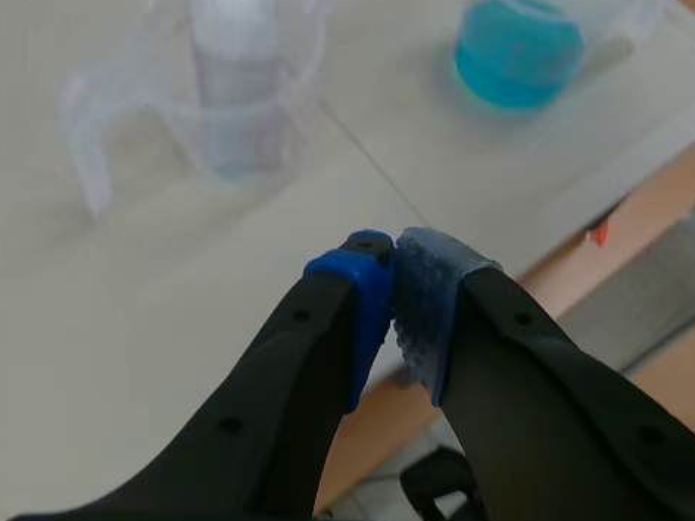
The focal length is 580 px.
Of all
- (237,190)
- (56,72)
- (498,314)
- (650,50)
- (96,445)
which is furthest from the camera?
(650,50)

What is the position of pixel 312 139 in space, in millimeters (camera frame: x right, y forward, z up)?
(-20, 341, 72)

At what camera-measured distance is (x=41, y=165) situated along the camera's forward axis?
12.70 inches

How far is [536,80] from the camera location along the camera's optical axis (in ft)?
1.111

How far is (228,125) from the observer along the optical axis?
0.306m

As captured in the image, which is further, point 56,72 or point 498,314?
point 56,72

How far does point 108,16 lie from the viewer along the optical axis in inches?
14.55

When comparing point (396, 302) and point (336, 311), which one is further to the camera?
point (396, 302)

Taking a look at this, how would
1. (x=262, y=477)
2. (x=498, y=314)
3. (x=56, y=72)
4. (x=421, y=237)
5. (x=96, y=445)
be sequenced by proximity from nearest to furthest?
1. (x=262, y=477)
2. (x=498, y=314)
3. (x=421, y=237)
4. (x=96, y=445)
5. (x=56, y=72)

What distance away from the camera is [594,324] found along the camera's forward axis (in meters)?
1.176

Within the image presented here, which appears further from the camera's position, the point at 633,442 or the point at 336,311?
the point at 336,311

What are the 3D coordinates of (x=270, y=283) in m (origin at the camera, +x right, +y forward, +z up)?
(-0.040, 0.302, -0.012)

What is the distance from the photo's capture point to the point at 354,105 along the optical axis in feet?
1.158

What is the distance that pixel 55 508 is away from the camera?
0.254 meters

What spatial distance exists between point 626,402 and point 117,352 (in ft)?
0.846

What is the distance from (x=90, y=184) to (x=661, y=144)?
0.337m

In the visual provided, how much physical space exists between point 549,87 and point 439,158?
84mm

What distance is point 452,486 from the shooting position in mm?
476

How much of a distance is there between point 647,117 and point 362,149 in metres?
0.186

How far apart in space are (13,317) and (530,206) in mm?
281

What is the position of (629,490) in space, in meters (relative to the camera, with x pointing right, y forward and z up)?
(0.030, 0.063, -0.025)

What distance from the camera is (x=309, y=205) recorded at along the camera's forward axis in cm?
32.2

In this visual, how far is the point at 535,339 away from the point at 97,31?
37.2cm
